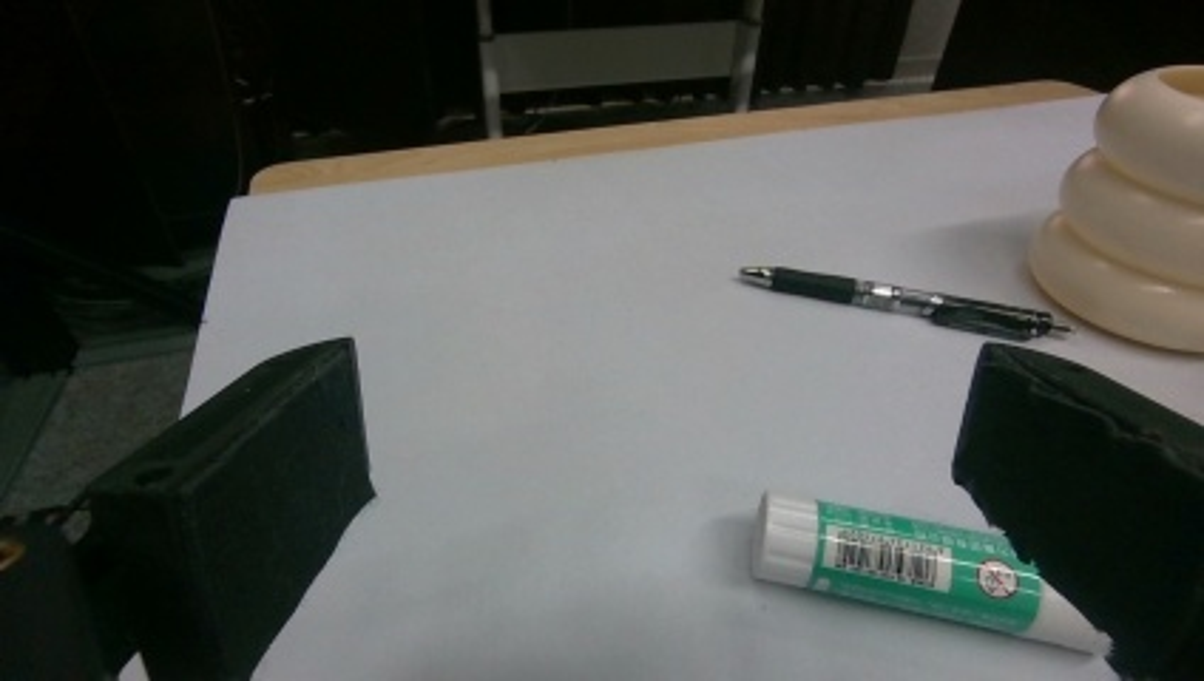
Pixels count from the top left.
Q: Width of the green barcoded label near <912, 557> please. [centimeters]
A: Approximately 2.4cm
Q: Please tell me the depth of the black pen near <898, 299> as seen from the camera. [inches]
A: Approximately 11.3in
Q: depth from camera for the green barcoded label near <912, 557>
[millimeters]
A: Approximately 165mm
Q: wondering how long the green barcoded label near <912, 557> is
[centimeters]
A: Approximately 5.7cm
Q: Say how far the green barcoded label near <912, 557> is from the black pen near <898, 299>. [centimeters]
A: Approximately 15.6cm
